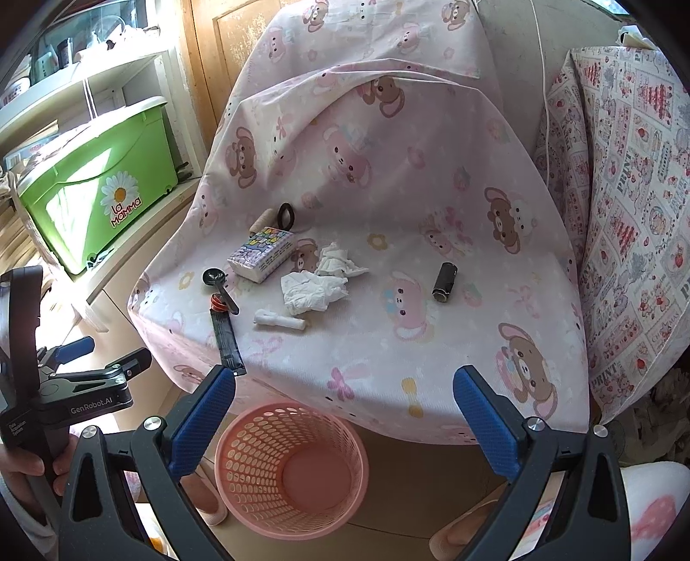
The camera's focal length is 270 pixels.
**Question:** So which is further, the small rolled white paper near (279,320) or the tissue pack near (263,255)? Reply in plain English.
**Answer:** Comparing how far the small rolled white paper near (279,320) and the tissue pack near (263,255) are from the camera, the farther is the tissue pack.

**Question:** quick q: the pink bear-print cloth near (388,345) under 40 centimeters from the cam? (Y/N)
**Answer:** Y.

**Question:** Does the spot at (307,409) appear deeper in the image than the spot at (157,382)? (Y/N)
**Answer:** N.

